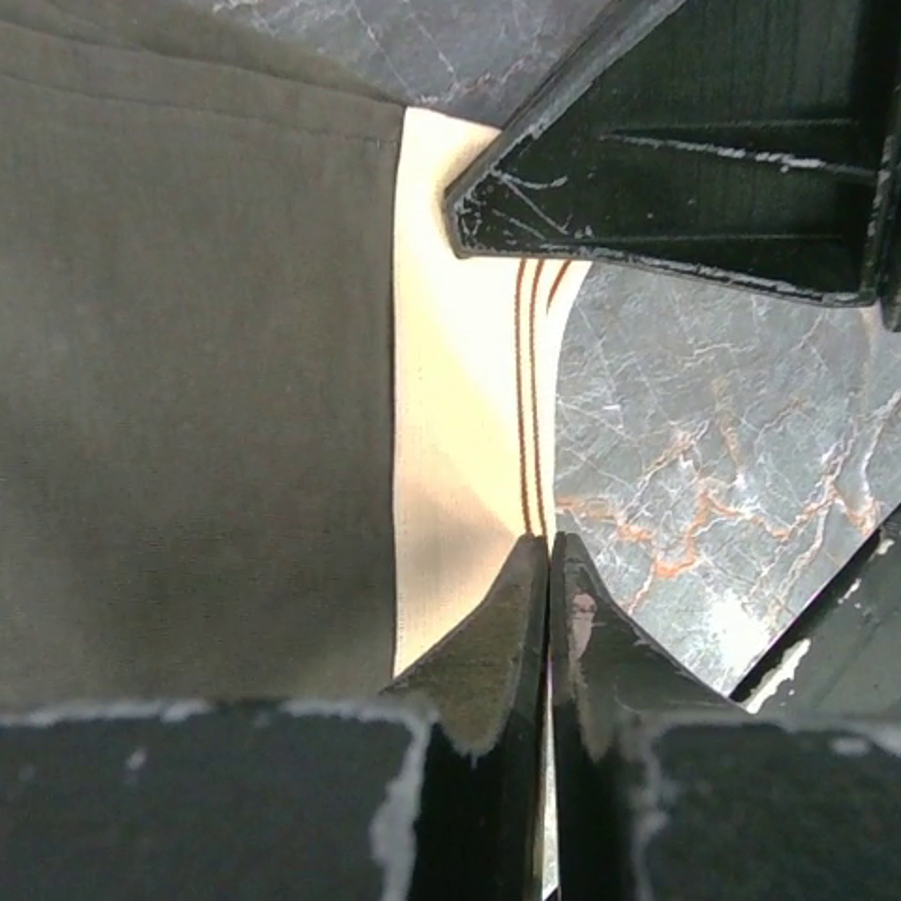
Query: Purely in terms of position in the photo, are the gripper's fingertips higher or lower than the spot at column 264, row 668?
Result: higher
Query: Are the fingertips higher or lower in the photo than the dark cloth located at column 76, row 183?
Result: lower
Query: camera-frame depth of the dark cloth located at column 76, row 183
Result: about 0.134 metres
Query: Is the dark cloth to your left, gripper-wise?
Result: yes
